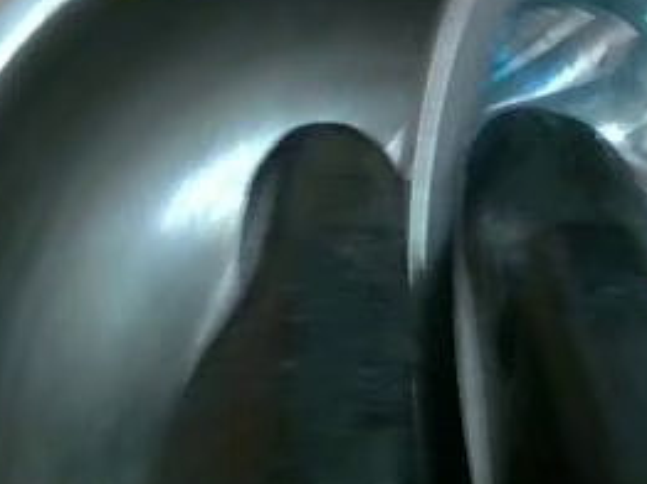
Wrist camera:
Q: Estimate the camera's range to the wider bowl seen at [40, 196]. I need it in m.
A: 0.13 m
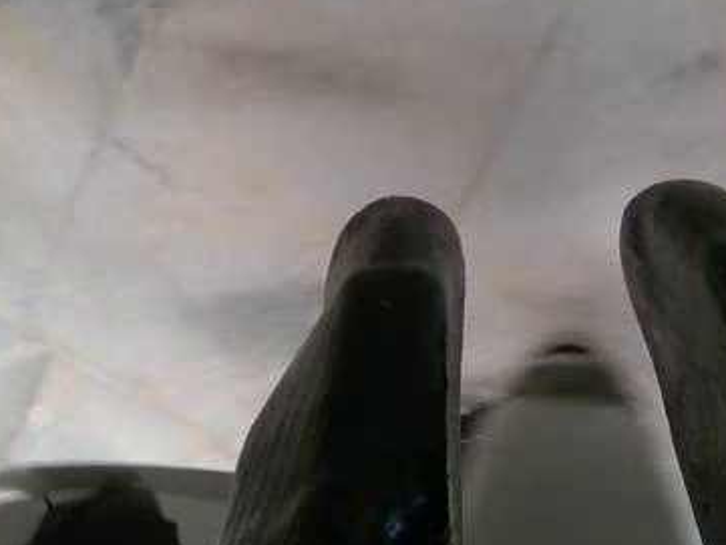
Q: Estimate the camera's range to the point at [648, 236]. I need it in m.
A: 0.09 m
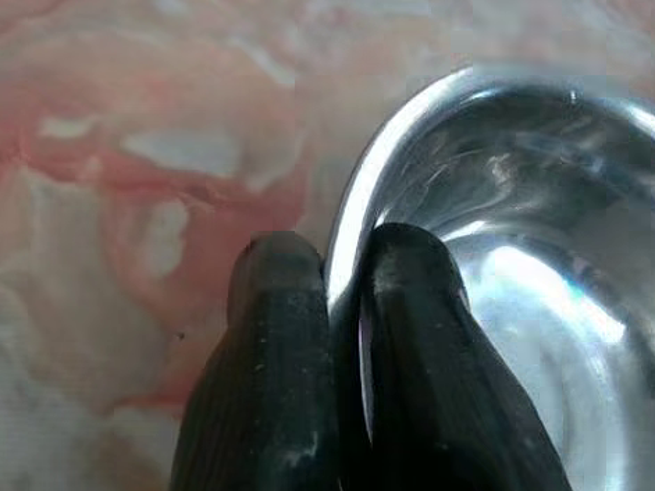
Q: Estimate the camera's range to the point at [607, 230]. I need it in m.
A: 0.16 m
